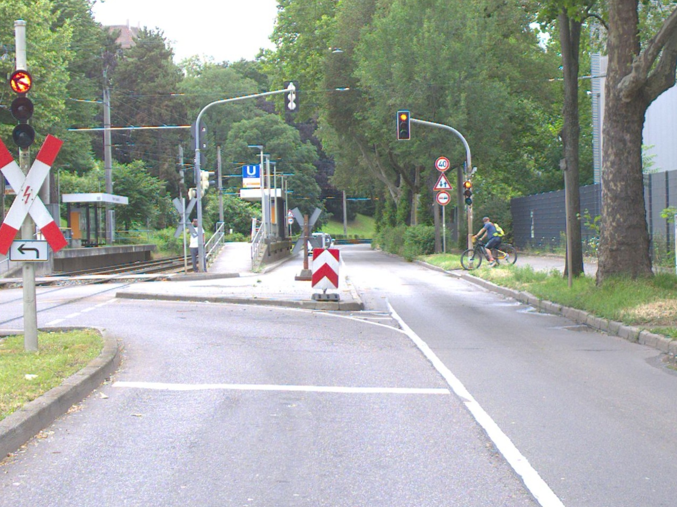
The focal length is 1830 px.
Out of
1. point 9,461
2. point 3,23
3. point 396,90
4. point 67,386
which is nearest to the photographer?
point 9,461

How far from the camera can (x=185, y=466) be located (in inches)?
435

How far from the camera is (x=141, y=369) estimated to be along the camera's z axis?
720 inches

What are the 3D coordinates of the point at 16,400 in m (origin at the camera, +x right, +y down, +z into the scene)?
(-2.39, 1.09, 13.60)

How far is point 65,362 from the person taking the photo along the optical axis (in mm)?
17168

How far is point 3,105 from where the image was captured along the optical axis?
232 ft

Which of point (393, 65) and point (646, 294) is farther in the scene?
point (393, 65)

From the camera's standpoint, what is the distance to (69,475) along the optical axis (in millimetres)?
10659

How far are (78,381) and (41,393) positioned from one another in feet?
3.87

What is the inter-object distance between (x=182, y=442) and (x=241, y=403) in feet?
7.82

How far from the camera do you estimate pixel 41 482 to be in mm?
10300

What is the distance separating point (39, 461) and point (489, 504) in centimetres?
299

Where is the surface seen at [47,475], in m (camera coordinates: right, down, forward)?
(-1.70, 1.29, 10.68)

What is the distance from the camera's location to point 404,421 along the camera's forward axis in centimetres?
1393

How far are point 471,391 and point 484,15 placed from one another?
206 feet

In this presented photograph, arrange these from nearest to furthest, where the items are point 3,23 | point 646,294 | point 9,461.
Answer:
point 9,461, point 646,294, point 3,23

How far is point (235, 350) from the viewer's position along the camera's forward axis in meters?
21.4

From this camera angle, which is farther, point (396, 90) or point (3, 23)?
point (396, 90)

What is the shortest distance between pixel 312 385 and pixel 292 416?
2.71m

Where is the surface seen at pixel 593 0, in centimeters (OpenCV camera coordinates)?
(497, -490, 3559)

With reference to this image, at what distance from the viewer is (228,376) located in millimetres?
17772

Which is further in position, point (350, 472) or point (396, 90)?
point (396, 90)

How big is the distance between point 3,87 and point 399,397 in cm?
5652
